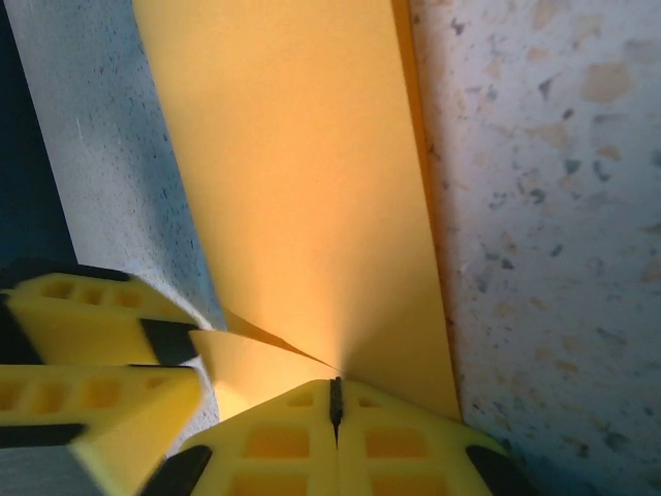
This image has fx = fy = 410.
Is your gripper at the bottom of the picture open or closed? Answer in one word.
Closed
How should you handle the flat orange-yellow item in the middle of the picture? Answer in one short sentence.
Hold it gently by its edge and move slowly so it doesn't tear or crease.
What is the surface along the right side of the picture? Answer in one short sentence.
It is a pale, speckled surface that looks like terrazzo.
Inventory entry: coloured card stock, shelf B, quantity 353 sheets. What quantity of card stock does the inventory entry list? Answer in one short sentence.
The entry lists 353 sheets of card stock.
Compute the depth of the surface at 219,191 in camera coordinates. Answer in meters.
0.123 metres
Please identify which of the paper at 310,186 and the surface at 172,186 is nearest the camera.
The paper at 310,186
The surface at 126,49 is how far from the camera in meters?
0.166 metres
